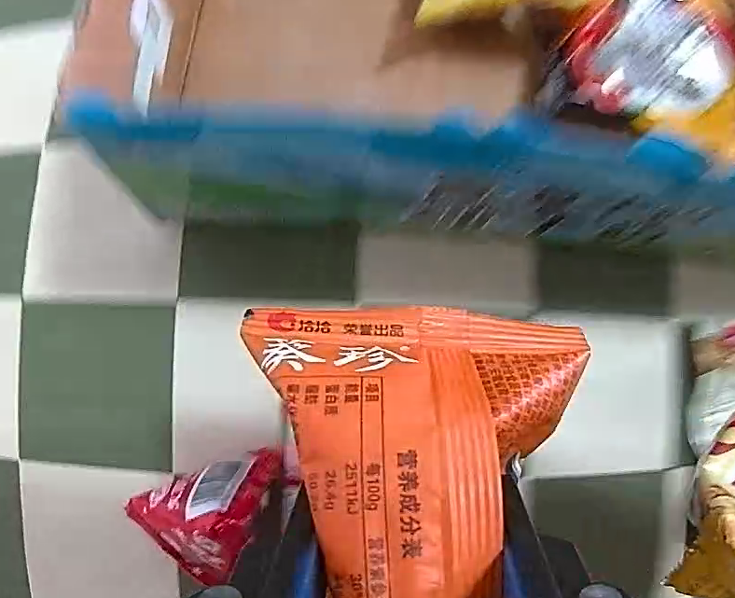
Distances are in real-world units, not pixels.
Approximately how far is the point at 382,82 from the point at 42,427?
224 mm

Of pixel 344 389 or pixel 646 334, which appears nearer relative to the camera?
pixel 344 389

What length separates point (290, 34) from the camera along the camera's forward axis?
25.6 centimetres

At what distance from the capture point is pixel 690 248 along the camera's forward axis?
0.25 metres

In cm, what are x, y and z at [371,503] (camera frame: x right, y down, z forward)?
(0.0, 3.6, 9.6)

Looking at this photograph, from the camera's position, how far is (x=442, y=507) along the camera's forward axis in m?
0.10

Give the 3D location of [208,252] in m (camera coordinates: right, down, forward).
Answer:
(-0.070, -0.021, 0.246)

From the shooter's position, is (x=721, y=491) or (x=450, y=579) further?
(x=721, y=491)

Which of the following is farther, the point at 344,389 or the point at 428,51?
the point at 428,51

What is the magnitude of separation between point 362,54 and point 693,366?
0.23m

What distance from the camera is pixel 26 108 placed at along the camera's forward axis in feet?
0.81

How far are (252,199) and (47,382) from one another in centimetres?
12.6

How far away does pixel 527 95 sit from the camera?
0.870 ft

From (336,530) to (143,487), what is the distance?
16.7 cm

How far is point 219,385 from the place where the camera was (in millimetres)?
236

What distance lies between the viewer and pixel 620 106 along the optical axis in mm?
251

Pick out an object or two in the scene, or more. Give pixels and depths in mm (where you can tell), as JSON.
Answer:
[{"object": "orange snack packet", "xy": [415, 443], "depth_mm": 101}, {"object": "red packet", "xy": [205, 519]}]

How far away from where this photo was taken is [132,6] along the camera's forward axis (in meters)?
0.19
